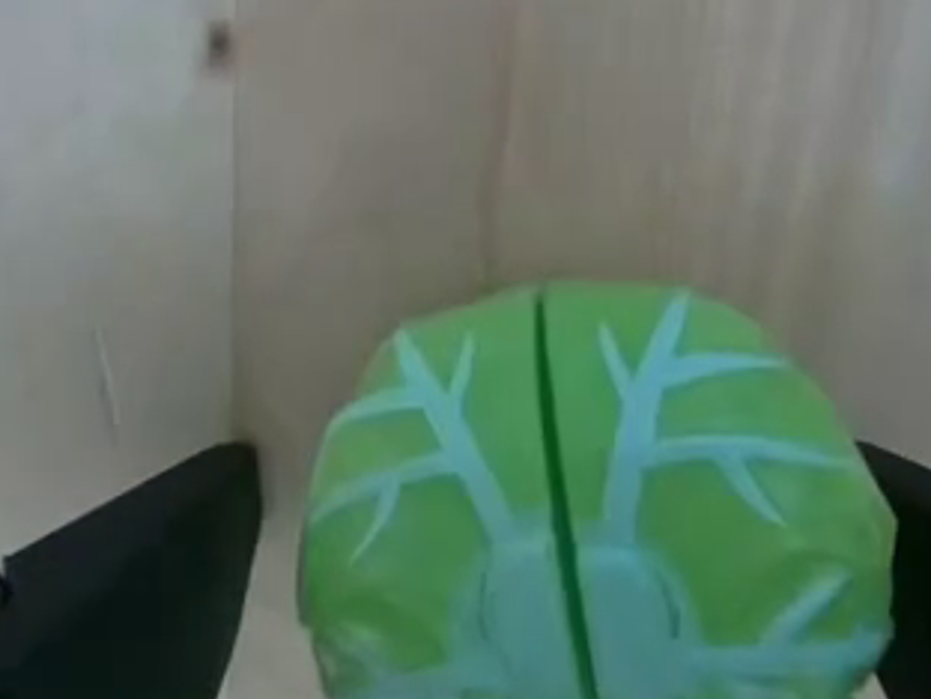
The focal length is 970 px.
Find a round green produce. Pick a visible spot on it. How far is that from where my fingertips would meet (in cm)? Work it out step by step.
Where the fingertips would meet: at (545, 495), depth ≈ 11.0 cm
Round green produce: at (595, 563), depth ≈ 7.6 cm
Forward = object depth − fingertip depth = 7.6 − 11.0 = -3.4 cm
Right of the fingertips ≈ 0.1 cm
Down from the fingertips ≈ 0.0 cm
Straight-line distance = √(forward² + right² + down²) = √((-3.4)² + 0.1² + 0.0²) = 3.4 cm
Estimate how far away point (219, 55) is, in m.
0.095
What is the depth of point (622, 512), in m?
0.077
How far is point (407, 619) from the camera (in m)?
0.079
